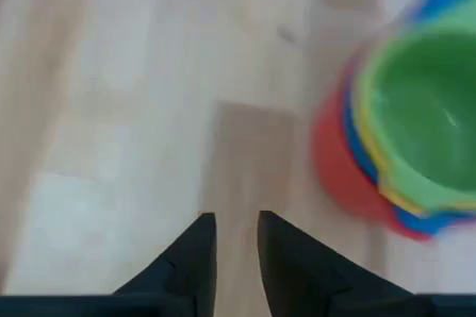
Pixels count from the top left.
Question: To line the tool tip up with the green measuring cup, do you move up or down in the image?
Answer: up

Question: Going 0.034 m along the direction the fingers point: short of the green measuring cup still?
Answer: yes

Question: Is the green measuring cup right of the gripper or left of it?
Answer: right

